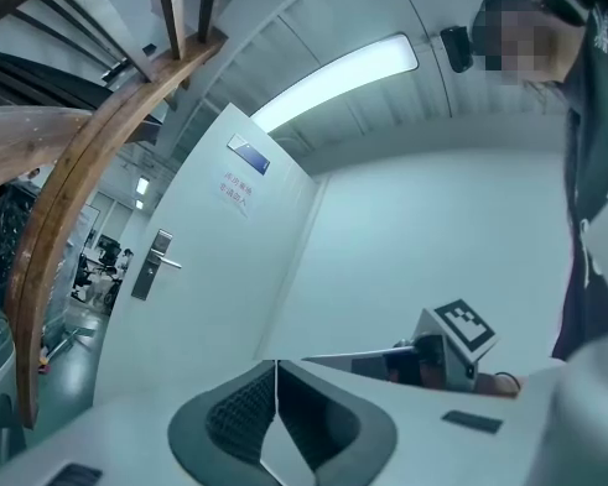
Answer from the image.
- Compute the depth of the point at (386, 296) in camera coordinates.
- I'd estimate 91.7cm.
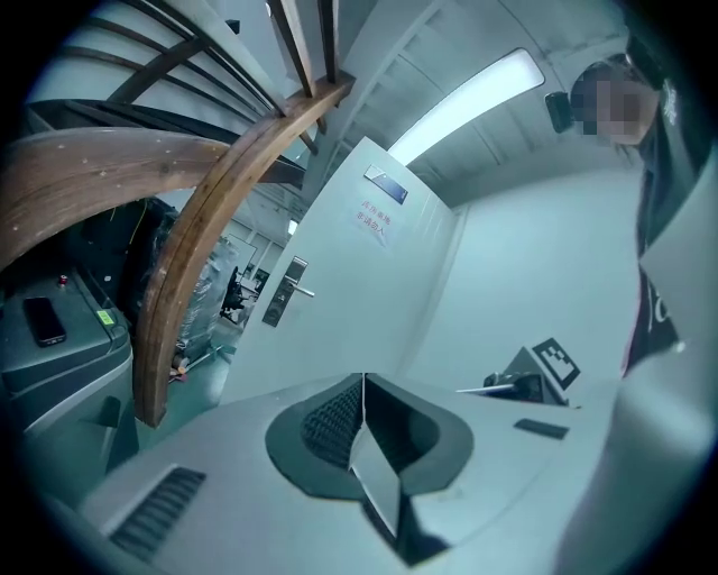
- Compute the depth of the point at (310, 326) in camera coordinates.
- I'd estimate 79.6cm.
